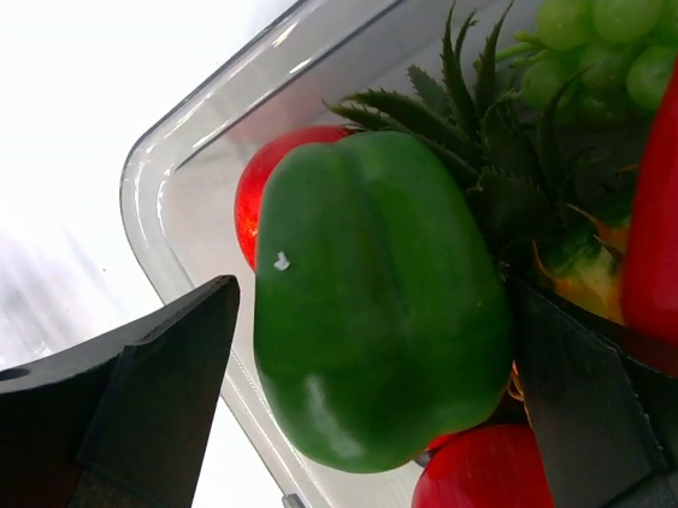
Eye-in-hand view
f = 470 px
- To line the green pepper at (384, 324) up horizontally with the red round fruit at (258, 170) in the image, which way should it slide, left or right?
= left
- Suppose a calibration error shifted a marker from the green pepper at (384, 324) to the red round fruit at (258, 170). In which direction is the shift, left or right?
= left
